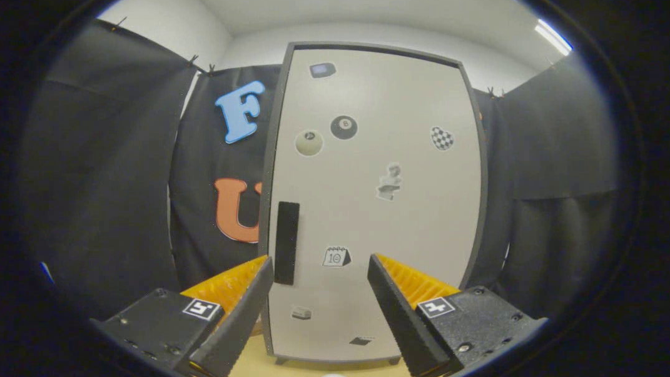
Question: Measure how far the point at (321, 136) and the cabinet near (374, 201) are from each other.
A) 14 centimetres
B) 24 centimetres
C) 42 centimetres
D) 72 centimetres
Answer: A

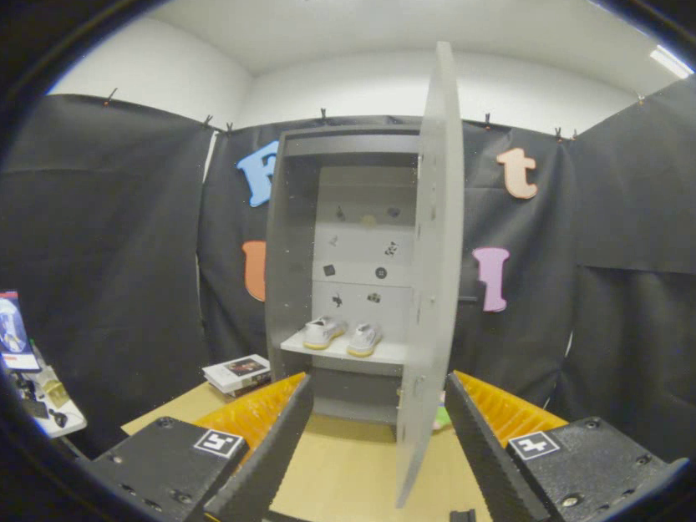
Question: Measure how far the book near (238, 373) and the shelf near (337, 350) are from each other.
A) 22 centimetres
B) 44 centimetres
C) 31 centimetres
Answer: B

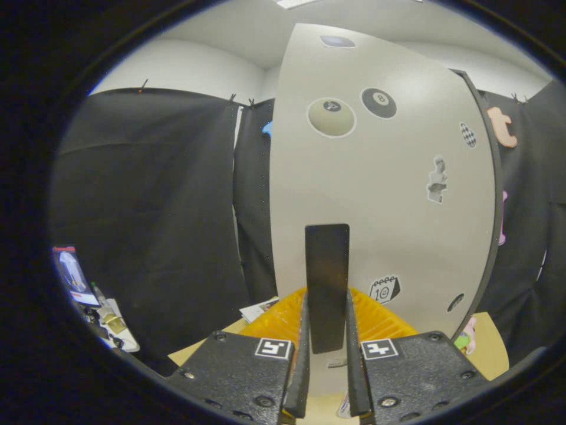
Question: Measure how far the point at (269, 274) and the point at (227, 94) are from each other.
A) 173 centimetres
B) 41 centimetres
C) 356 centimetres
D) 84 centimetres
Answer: A

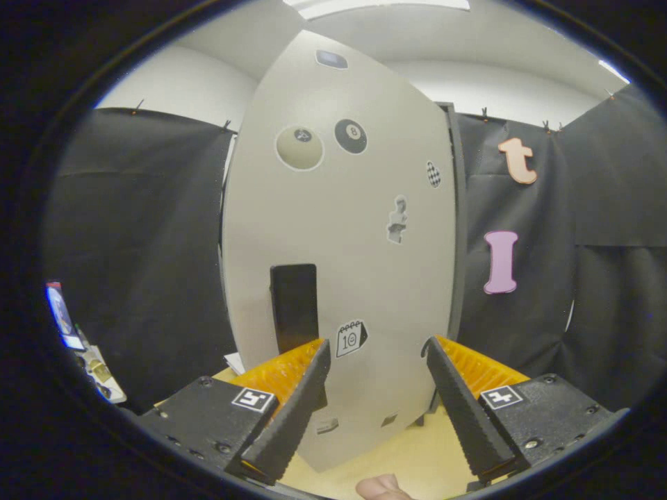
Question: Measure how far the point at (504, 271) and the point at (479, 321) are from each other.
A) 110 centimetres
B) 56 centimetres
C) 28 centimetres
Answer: C

